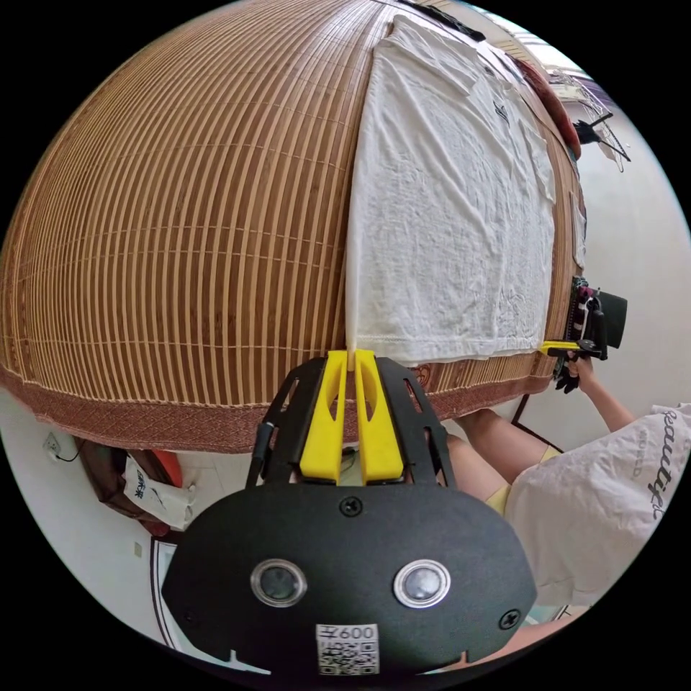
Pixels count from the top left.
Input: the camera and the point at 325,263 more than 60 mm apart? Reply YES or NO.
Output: YES.
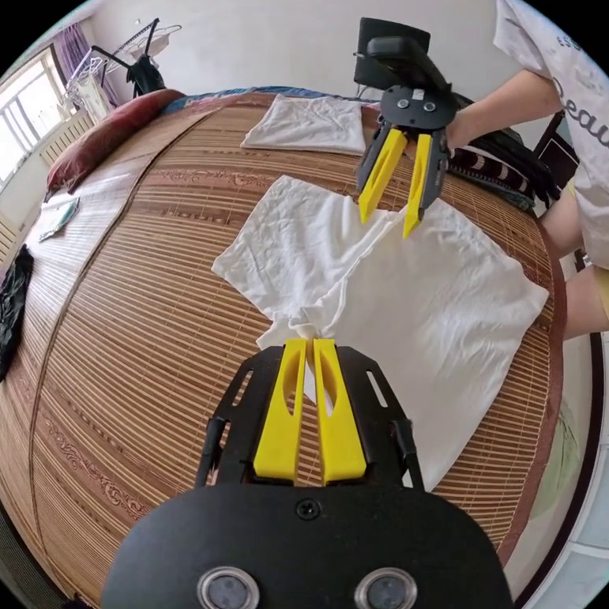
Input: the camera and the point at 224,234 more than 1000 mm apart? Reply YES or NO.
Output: NO.
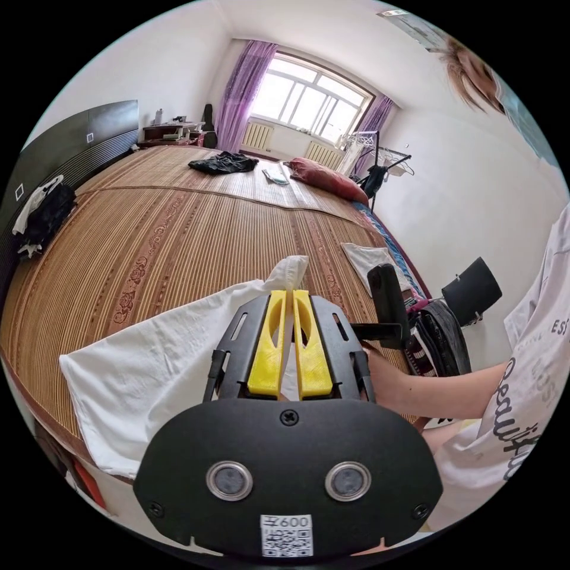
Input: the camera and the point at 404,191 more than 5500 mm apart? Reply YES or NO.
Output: NO.
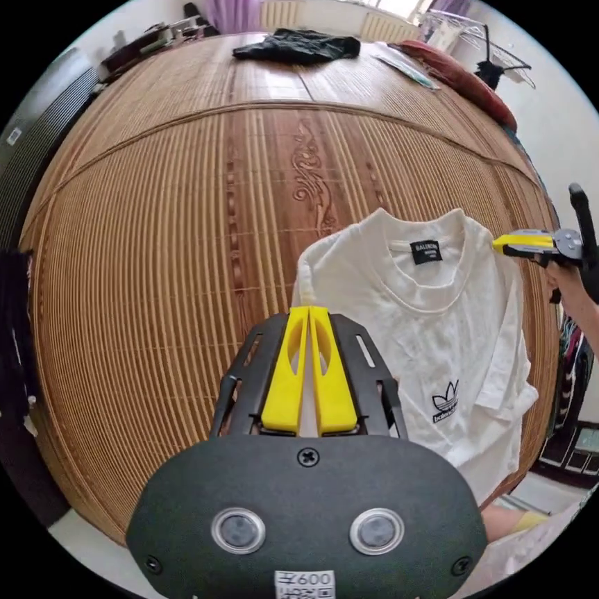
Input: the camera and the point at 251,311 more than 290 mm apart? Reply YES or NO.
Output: NO.
